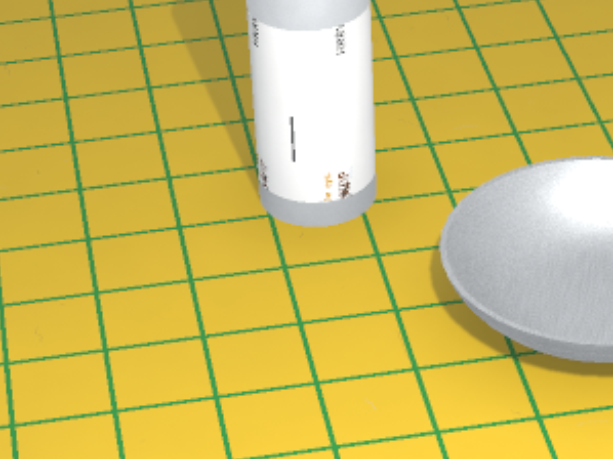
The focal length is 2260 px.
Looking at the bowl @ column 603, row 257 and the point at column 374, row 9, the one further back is the point at column 374, row 9.
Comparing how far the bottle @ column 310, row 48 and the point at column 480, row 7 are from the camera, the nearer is the bottle @ column 310, row 48.
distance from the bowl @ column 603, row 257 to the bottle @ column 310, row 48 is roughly 7.0 inches
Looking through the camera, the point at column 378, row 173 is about 47.1 inches away.
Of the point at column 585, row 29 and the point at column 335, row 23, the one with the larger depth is the point at column 585, row 29.
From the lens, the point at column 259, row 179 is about 46.1 inches away.
